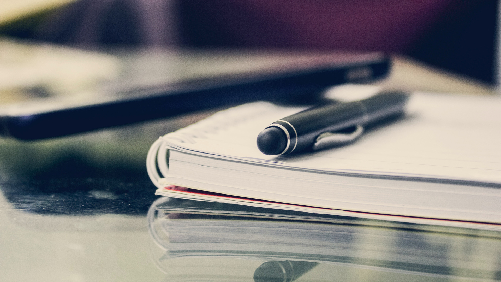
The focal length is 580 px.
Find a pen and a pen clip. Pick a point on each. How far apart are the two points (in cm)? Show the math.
Pen: at (328, 124), depth ≈ 19.7 cm
Pen clip: at (337, 138), depth ≈ 19.8 cm
Offset in the image plane ≈ 0.6 cm
Depth offset = 19.8 - 19.7 = 0.1 cm
Straight-line distance = √(offset in the image plane² + depth offset²) = √(0.6² + 0.1²) = 0.6 cm
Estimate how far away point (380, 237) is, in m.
0.17
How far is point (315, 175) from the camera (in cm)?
18.0
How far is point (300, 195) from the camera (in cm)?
18.2
